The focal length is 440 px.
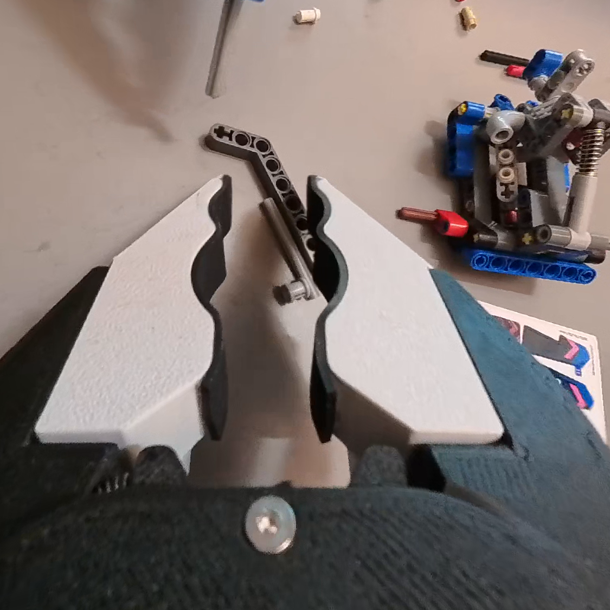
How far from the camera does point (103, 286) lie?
86mm

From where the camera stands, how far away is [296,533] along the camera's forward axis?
55 mm

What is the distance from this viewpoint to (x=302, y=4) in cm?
17.4

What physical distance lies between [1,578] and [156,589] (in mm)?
16

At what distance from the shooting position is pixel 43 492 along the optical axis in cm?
5.9

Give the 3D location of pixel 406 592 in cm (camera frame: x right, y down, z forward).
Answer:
(1.0, 2.8, 5.2)

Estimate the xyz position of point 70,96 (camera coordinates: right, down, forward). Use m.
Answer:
(-0.079, -0.071, 0.130)

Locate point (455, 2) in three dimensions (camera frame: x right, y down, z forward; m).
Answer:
(0.081, -0.164, 0.214)

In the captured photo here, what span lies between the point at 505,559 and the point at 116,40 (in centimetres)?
17.3

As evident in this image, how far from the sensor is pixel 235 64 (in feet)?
0.515

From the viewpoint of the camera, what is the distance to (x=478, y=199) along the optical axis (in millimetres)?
186

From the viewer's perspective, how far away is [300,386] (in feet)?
0.509

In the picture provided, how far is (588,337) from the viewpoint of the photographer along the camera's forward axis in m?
0.217

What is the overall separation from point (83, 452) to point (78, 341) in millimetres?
21

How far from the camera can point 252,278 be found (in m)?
0.152
